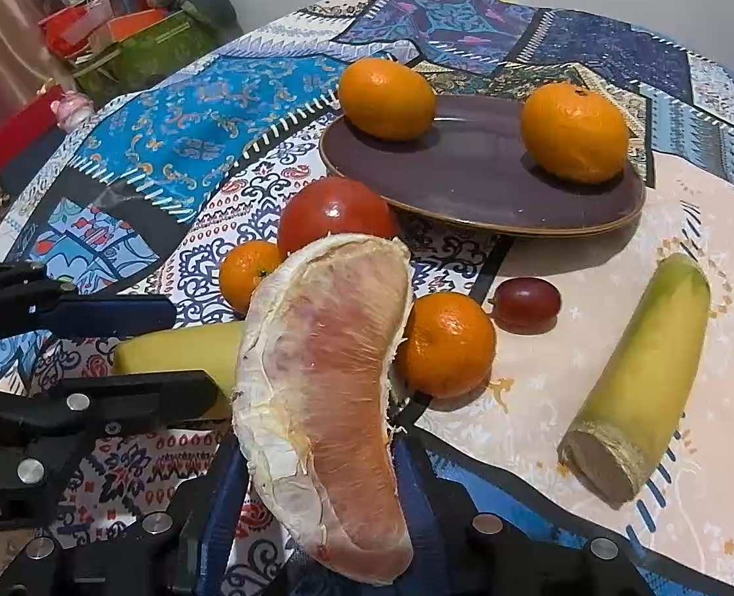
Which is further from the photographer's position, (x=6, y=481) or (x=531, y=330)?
(x=531, y=330)

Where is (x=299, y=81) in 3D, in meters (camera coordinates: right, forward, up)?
(-0.057, 0.340, 0.207)

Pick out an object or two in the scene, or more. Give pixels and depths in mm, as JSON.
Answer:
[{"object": "peeled pomelo wedge", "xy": [331, 401], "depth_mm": 106}]

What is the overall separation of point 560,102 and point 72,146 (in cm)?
41.4

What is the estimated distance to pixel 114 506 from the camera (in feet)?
0.381

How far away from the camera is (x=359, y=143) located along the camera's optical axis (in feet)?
0.796

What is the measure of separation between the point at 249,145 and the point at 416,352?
0.691 feet

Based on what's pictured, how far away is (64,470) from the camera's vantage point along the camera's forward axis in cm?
6.9

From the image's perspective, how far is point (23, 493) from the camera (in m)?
0.055

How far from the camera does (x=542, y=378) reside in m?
0.143

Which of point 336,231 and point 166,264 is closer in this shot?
point 336,231

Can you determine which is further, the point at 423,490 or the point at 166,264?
the point at 166,264

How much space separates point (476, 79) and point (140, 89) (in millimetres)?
1297

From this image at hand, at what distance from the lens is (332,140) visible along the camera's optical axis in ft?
0.754

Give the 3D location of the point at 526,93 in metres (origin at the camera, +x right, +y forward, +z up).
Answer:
(0.141, 0.299, 0.180)

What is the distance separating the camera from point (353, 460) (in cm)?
10.3

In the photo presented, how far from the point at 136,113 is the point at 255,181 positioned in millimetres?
187

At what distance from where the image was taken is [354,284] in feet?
0.385
